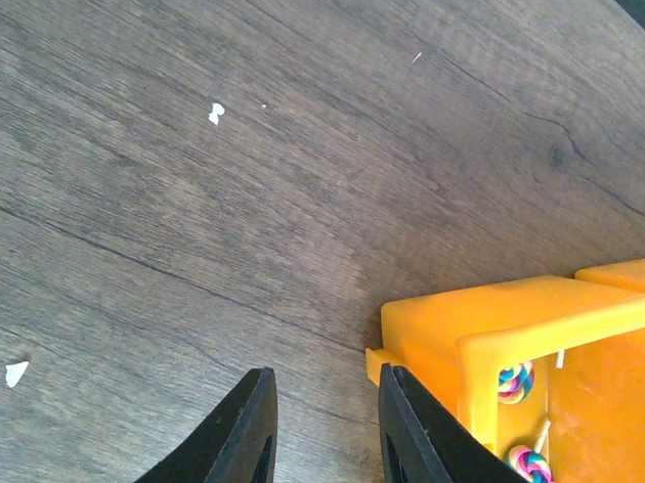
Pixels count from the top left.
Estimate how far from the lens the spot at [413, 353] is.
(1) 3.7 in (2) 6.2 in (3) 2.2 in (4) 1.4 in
2
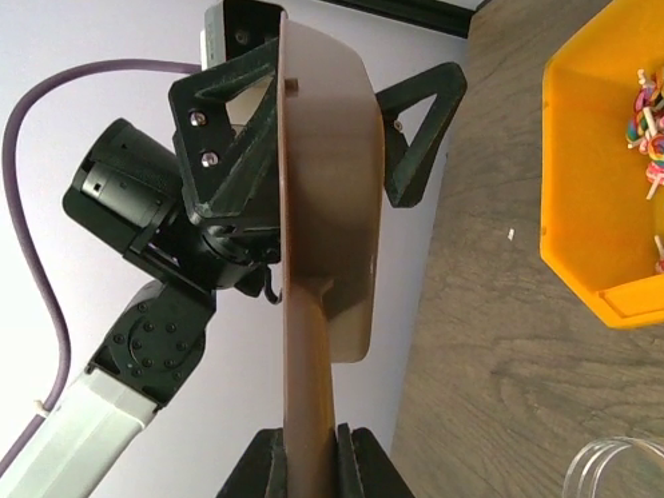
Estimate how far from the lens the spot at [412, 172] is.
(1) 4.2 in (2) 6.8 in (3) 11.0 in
3
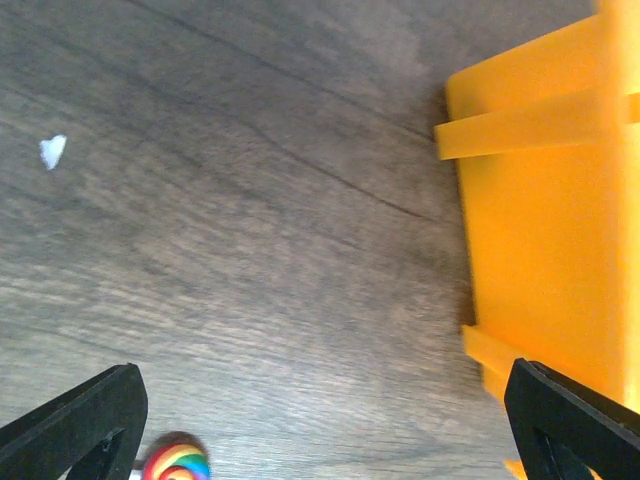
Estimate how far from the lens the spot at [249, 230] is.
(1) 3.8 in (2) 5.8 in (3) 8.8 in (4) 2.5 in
2
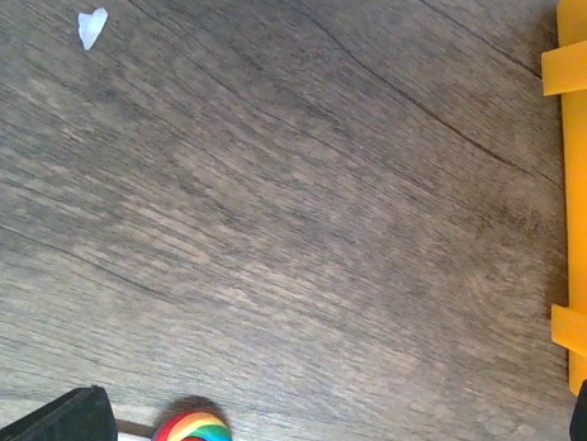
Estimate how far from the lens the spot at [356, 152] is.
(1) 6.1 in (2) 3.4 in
1
